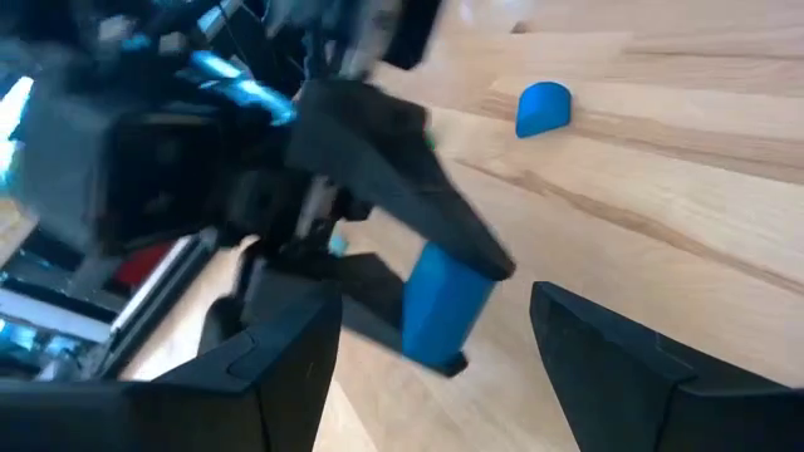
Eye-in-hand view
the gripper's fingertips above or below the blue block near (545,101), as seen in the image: below
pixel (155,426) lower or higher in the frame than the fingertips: lower
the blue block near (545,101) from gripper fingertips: 0.22 meters
